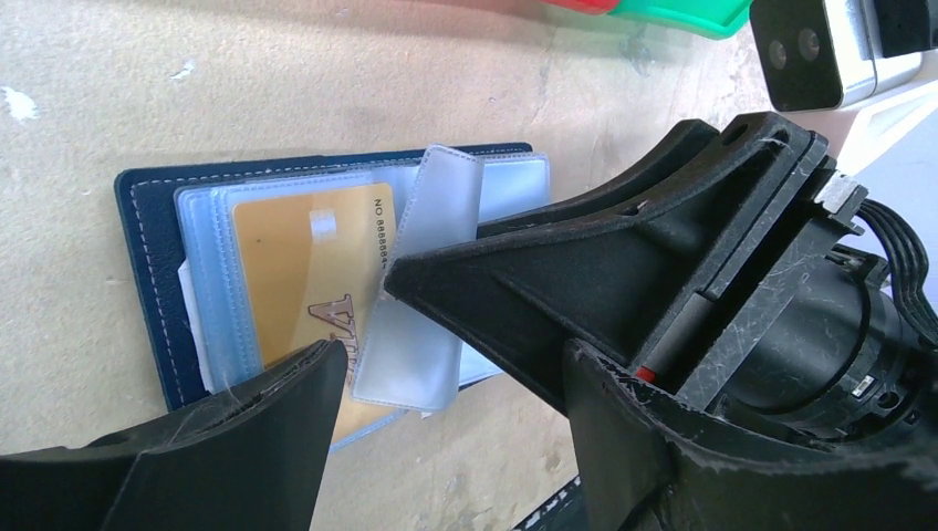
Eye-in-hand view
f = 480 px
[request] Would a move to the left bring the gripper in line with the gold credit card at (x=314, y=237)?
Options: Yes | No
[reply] Yes
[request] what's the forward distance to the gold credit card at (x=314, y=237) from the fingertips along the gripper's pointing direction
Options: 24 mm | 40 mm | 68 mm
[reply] 24 mm
